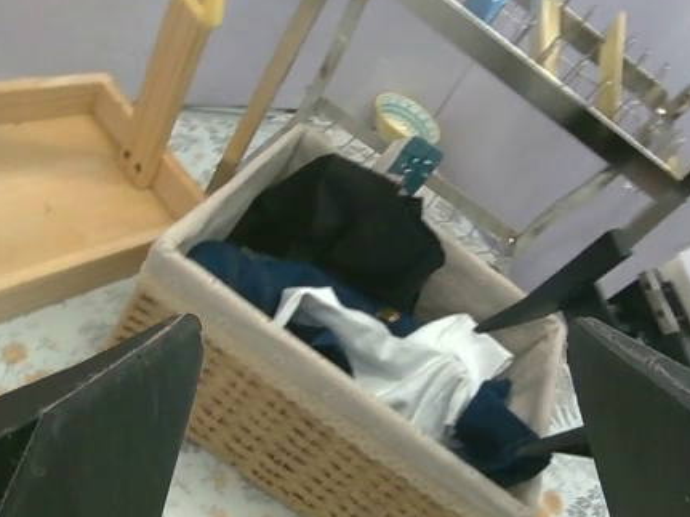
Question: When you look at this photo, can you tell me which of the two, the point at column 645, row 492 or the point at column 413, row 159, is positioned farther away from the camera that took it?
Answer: Of the point at column 645, row 492 and the point at column 413, row 159, the one sitting further away is the point at column 413, row 159.

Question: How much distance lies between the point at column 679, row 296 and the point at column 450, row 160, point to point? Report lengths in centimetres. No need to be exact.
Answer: The point at column 679, row 296 and the point at column 450, row 160 are 78 centimetres apart.

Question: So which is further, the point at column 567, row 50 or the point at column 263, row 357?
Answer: Checking the point at column 567, row 50 against the point at column 263, row 357, the farther from the camera turns out to be the point at column 567, row 50.

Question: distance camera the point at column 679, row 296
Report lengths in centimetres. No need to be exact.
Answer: The distance from the camera to the point at column 679, row 296 is 38 centimetres.

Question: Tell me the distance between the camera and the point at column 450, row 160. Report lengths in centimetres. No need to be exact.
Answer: The z-distance from the camera to the point at column 450, row 160 is 113 centimetres.

